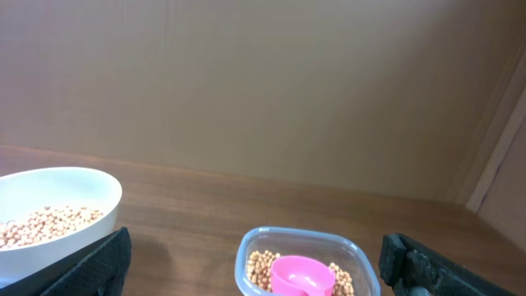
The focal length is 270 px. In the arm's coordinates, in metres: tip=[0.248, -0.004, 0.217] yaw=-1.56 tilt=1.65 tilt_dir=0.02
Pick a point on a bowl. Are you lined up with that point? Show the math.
Bowl: pixel (53, 186)
Where the gripper would land if it went straight down: below the image
Error right in the image ≈ -0.275 m
Error up in the image ≈ 0.252 m
Image right, in the arm's axes = (cos(yaw), sin(yaw)) = (cos(-1.56), sin(-1.56)) = (0.011, -1.000)
Image up, in the arm's axes = (-sin(yaw), cos(yaw)) = (1.000, 0.011)
Move = error right * image right + error up * image up = -0.275 * (0.011, -1.000) + 0.252 * (1.000, 0.011) = (0.249, 0.278) m
New position = tip + move = (0.248, -0.004) + (0.249, 0.278) = (0.497, 0.274) m
Distance to move = sqrt(0.249^2 + 0.278^2) = 0.373 m
Lined up (within 0.02 m)? 0.373 >= 0.02, so no
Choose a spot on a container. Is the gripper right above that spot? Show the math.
Container: pixel (325, 247)
Where the gripper would land if it went straight down: below the image
Error right in the image ≈ 0.111 m
Error up in the image ≈ 0.217 m
Image right, in the arm's axes = (cos(yaw), sin(yaw)) = (cos(-1.56), sin(-1.56)) = (0.011, -1.000)
Image up, in the arm's axes = (-sin(yaw), cos(yaw)) = (1.000, 0.011)
Move = error right * image right + error up * image up = 0.111 * (0.011, -1.000) + 0.217 * (1.000, 0.011) = (0.218, -0.109) m
New position = tip + move = (0.248, -0.004) + (0.218, -0.109) = (0.466, -0.113) m
Distance to move = sqrt(0.218^2 + (-0.109)^2) = 0.244 m
Lined up (within 0.02 m)? 0.244 >= 0.02, so no
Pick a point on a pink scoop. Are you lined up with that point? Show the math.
Pink scoop: pixel (302, 276)
Where the gripper would land if it went straight down: below the image
Error right in the image ≈ 0.078 m
Error up in the image ≈ 0.181 m
Image right, in the arm's axes = (cos(yaw), sin(yaw)) = (cos(-1.56), sin(-1.56)) = (0.011, -1.000)
Image up, in the arm's axes = (-sin(yaw), cos(yaw)) = (1.000, 0.011)
Move = error right * image right + error up * image up = 0.078 * (0.011, -1.000) + 0.181 * (1.000, 0.011) = (0.182, -0.076) m
New position = tip + move = (0.248, -0.004) + (0.182, -0.076) = (0.430, -0.080) m
Distance to move = sqrt(0.182^2 + (-0.076)^2) = 0.197 m
Lined up (within 0.02 m)? 0.197 >= 0.02, so no
